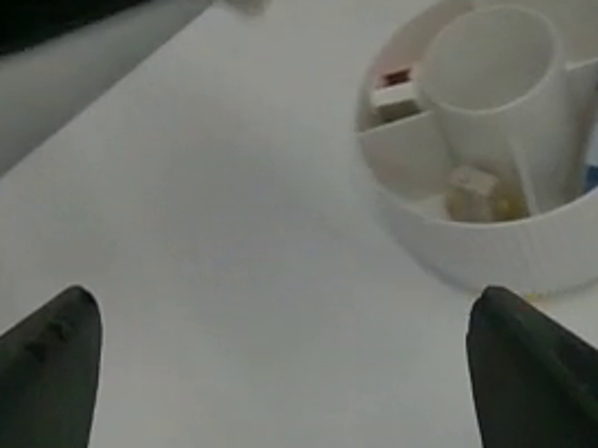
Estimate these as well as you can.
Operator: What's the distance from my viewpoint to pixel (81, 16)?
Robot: Approximately 7.8 inches.
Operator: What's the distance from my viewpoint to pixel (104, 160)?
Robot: Approximately 25.0 inches.
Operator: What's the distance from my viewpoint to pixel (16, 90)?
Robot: Approximately 29.2 inches.
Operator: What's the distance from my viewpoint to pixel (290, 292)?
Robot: Approximately 20.2 inches.
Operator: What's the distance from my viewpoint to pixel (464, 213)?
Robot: Approximately 16.4 inches.
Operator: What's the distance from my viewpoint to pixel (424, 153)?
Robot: Approximately 16.9 inches.
